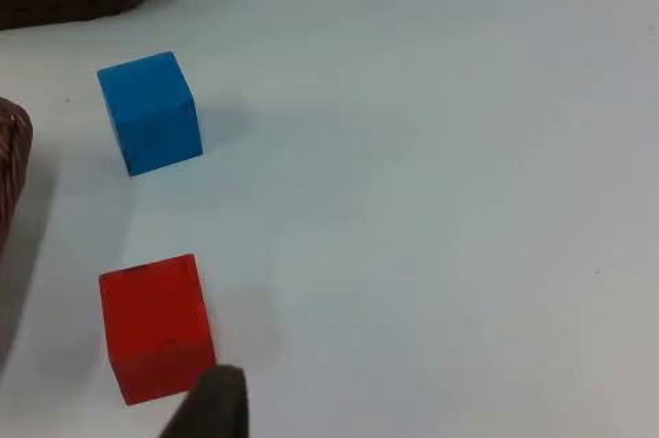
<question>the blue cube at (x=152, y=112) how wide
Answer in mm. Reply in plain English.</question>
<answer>My estimate is 47 millimeters.</answer>
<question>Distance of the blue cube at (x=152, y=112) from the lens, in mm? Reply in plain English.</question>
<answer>It's 482 millimeters away.</answer>
